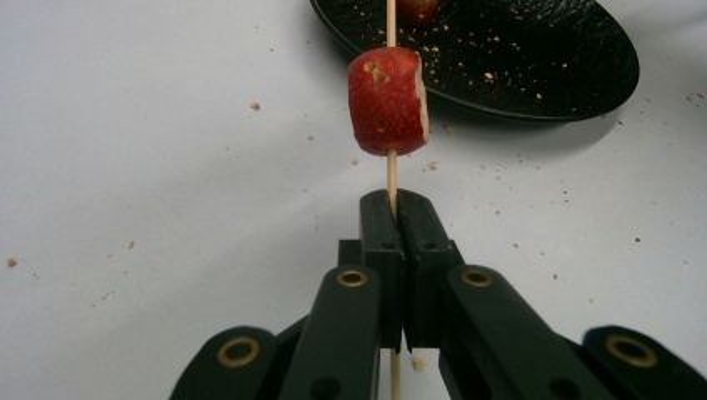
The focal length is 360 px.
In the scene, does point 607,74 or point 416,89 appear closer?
point 416,89

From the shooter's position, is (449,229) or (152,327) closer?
(152,327)

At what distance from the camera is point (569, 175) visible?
183 millimetres

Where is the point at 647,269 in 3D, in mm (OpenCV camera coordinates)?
(128, 30, 157)

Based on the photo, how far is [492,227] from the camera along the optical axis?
0.514 feet

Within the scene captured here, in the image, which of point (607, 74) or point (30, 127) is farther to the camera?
point (607, 74)

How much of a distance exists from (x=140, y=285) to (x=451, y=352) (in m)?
0.102

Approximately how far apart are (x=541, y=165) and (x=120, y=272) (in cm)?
19.0

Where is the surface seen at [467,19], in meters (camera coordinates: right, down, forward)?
(0.076, -0.122, 0.241)

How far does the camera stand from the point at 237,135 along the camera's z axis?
6.42 inches

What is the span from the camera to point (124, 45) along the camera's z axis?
0.186 m

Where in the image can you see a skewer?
(389, 170)

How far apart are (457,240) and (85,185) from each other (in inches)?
5.82

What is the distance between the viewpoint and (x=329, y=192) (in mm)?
154

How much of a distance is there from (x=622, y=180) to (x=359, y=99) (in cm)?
17.0

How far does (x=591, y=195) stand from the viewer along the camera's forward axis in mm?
177

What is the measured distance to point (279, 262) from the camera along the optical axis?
0.434 feet

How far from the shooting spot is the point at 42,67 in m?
0.168
